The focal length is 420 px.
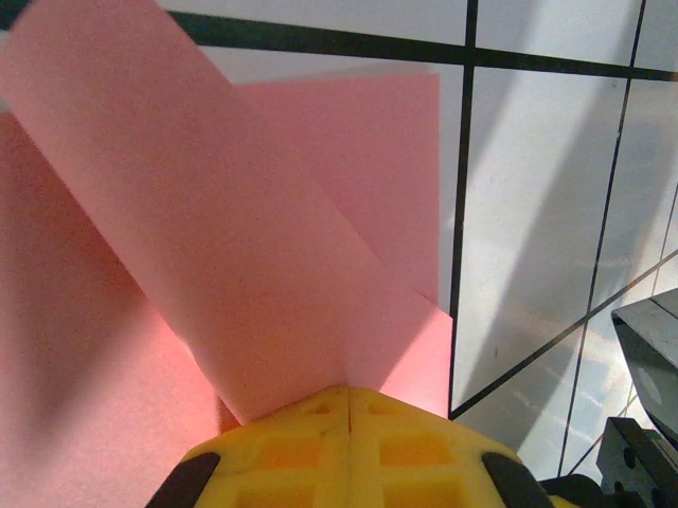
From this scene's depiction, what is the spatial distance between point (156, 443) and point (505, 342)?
0.111 metres

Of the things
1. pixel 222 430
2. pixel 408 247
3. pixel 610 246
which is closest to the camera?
pixel 222 430

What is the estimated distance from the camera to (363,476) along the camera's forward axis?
2.30 inches

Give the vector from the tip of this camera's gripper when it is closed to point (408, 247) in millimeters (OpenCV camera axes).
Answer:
(15, -36, 2)

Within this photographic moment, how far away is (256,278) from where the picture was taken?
71 millimetres

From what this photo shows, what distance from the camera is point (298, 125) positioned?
71 millimetres

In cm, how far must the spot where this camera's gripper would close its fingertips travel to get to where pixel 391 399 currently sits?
1.5

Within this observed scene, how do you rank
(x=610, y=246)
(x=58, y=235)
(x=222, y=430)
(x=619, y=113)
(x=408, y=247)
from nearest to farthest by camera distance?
(x=58, y=235), (x=222, y=430), (x=408, y=247), (x=619, y=113), (x=610, y=246)

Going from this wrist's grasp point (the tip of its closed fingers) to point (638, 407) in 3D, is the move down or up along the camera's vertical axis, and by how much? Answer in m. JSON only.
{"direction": "down", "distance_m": 0.075}

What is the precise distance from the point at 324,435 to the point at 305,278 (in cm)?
2.7

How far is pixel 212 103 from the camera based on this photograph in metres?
0.060

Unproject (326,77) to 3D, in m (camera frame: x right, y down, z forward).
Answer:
(-0.002, -0.031, 0.072)

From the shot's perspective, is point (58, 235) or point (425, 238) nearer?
point (58, 235)

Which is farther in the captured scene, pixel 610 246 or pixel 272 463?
pixel 610 246

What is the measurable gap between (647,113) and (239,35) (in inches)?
7.27

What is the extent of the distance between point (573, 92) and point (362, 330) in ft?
0.336

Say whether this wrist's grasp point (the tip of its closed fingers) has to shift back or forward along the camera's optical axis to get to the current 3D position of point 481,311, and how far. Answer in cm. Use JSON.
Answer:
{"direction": "forward", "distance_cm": 3.0}

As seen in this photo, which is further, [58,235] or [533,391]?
[533,391]

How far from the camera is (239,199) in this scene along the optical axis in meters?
0.066

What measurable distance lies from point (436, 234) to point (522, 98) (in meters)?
0.046

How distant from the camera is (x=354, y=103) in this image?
7.7 cm

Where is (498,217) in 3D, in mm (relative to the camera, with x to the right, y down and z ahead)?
(45, -11, 118)

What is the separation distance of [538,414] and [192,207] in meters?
0.172

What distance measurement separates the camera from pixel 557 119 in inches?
4.97

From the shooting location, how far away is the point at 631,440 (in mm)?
141

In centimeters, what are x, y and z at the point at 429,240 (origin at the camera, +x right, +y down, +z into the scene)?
(2.2, -0.4, 10.0)

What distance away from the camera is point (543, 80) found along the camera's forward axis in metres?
0.116
